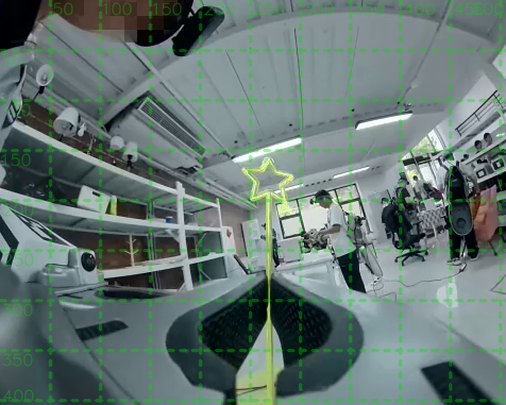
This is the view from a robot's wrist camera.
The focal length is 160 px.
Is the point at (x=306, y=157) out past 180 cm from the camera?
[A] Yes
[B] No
A
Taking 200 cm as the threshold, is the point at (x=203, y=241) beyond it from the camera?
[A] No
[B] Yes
B
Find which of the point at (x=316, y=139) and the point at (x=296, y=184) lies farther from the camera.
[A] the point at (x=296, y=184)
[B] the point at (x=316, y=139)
A
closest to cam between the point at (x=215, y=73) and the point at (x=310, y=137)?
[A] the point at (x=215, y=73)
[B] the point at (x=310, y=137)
A
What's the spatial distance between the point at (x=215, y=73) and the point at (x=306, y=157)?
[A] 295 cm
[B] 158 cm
A
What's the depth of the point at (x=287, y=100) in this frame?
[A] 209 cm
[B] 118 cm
A
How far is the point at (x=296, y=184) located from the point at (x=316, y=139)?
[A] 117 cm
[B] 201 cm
B
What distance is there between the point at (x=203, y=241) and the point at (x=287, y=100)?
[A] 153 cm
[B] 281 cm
B
